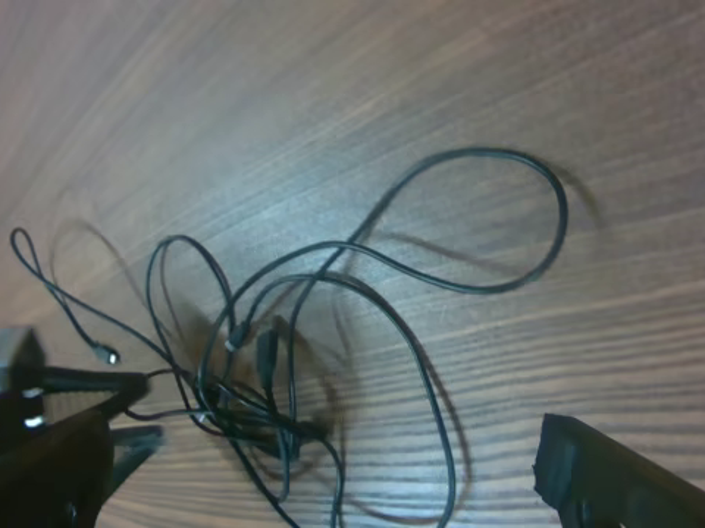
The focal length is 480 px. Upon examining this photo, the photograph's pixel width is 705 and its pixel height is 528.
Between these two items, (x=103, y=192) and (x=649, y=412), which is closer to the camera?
(x=649, y=412)

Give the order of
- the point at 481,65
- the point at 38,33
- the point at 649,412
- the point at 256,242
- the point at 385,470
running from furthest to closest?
the point at 38,33 > the point at 256,242 > the point at 385,470 > the point at 481,65 > the point at 649,412

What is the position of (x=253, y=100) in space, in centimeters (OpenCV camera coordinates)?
(-6.3, -10.5, 30.1)

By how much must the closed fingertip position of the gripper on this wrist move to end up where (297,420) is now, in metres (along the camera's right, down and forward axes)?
(-0.032, 0.067, 0.213)

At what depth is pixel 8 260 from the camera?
1.861ft

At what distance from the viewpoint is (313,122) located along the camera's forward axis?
27.5cm

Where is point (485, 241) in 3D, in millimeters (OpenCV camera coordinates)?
(62, -11, 225)

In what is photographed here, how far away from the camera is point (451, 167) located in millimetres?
230

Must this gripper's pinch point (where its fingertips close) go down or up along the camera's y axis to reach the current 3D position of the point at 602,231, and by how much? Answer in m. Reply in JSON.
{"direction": "up", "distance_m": 0.048}

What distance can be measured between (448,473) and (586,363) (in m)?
0.094

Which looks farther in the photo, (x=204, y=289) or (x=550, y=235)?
(x=204, y=289)

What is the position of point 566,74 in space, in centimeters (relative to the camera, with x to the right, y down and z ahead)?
(8.8, -7.8, 19.8)

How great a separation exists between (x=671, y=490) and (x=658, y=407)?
0.494ft

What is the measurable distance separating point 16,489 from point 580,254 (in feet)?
0.661

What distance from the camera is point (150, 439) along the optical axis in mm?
323

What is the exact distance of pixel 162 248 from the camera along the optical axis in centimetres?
37.4

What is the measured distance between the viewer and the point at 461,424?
241 mm

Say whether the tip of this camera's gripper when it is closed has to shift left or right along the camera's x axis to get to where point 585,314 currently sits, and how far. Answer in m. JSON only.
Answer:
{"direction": "right", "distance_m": 0.102}

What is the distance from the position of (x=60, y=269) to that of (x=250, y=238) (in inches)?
11.49

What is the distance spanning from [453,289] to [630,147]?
95 mm

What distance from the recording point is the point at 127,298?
16.27 inches

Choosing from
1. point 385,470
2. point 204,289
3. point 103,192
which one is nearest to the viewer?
point 385,470

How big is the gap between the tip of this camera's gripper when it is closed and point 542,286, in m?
0.149

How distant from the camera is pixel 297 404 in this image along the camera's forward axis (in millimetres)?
306

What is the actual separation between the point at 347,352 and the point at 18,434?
0.183 meters

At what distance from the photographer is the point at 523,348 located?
0.722 feet

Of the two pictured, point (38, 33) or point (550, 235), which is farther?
point (38, 33)
